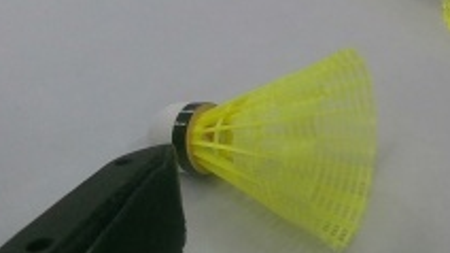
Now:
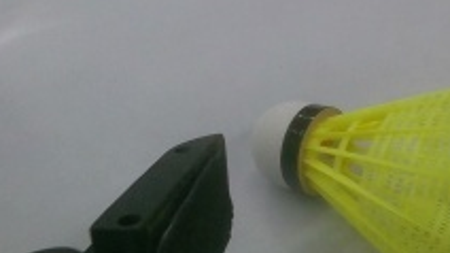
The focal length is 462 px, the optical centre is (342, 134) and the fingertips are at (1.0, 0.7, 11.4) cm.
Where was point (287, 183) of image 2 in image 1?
[181, 166]
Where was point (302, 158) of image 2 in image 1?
[189, 142]
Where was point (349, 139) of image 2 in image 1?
[222, 120]
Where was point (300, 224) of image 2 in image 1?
[194, 199]
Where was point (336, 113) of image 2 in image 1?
[213, 106]
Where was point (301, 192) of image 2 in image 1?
[193, 171]
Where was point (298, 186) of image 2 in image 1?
[189, 166]
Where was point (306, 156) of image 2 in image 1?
[193, 139]
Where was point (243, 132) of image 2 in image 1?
[138, 133]
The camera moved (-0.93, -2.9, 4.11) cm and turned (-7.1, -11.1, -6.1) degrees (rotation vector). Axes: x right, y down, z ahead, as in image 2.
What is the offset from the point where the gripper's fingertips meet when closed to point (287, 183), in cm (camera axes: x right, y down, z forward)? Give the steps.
Match in image 1: (181, 166)
Lens distortion: small
Without the rotation = (181, 166) rotated by (7.1, 11.1, 6.1) degrees = (277, 97)
Shift in y = 97 - 183 = -86 px
Pixels from centre = 97 - 134 = -37 px
Depth = (focal length * move down - pixels from centre * move ahead) / shift = (462 * (-2.9) - (-37) * 4.11) / (-86) = (-1339.8 - (-152.07)) / (-86) = -1187.73 / (-86) = 13.8 cm
Right of the camera = (x - centre x) * depth / focal length = (287 - 342) * 13.8 / 462 = -1.6 cm
Down from the camera = (y - centre y) * depth / focal length = (183 - 134) * 13.8 / 462 = 1.5 cm
From the fingertips = (right, down, depth) - fingertips = (-1.6, 1.5, 13.8) - (1.0, 0.7, 11.4) = (-2.6, 0.8, 2.4) cm
If I closed now, would that point be between the fingertips? no
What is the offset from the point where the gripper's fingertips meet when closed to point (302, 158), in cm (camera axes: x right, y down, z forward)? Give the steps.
Match in image 1: (189, 142)
Lens distortion: small
Without the rotation = (189, 142) rotated by (7.1, 11.1, 6.1) degrees = (286, 74)
Shift in y = 74 - 158 = -84 px
Pixels from centre = 74 - 134 = -60 px
Depth = (focal length * move down - pixels from centre * move ahead) / shift = (462 * (-2.9) - (-60) * 4.11) / (-84) = (-1339.8 - (-246.6)) / (-84) = -1093.2 / (-84) = 13.0 cm
Right of the camera = (x - centre x) * depth / focal length = (302 - 342) * 13.0 / 462 = -1.1 cm
Down from the camera = (y - centre y) * depth / focal length = (158 - 134) * 13.0 / 462 = 0.7 cm
From the fingertips = (right, down, depth) - fingertips = (-1.1, 0.7, 13.0) - (1.0, 0.7, 11.4) = (-2.1, 0.0, 1.6) cm
If I closed now, would that point be between the fingertips? no
